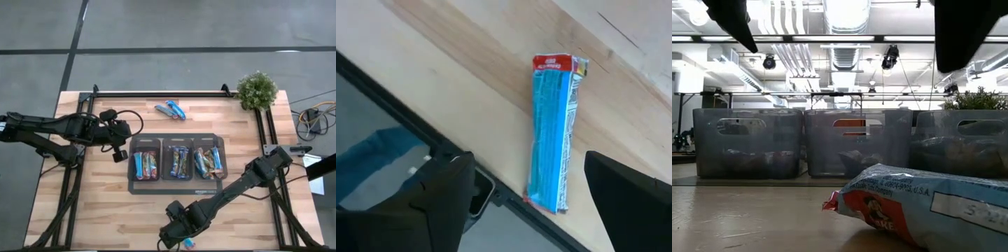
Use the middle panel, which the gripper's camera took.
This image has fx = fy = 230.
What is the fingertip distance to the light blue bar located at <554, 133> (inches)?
2.0 in.
